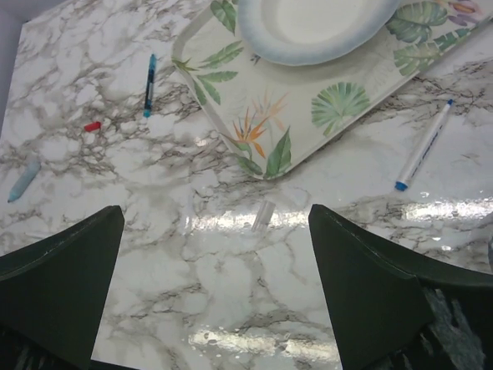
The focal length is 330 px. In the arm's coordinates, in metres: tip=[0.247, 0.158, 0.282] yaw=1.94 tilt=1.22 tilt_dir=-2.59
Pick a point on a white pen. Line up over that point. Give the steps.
White pen: at (424, 144)
Spot straight below the gripper: (328, 250)
Offset right in the picture ≈ 0.114 m
Offset up in the picture ≈ 0.106 m
Picture right, in the arm's axes = (cos(yaw), sin(yaw)) = (cos(1.94), sin(1.94)) = (-0.361, 0.933)
Picture up, in the arm's axes = (-sin(yaw), cos(yaw)) = (-0.933, -0.361)
Move = offset right × picture right + offset up × picture up = 0.114 × (-0.361, 0.933) + 0.106 × (-0.933, -0.361) = (-0.140, 0.068) m
Target = tip + move = (0.247, 0.158) + (-0.140, 0.068) = (0.107, 0.226) m
Length of the move = √((-0.140)² + 0.068²) = 0.156 m
Lined up before moving (within 0.02 m)? 0.156 ≥ 0.02, so no
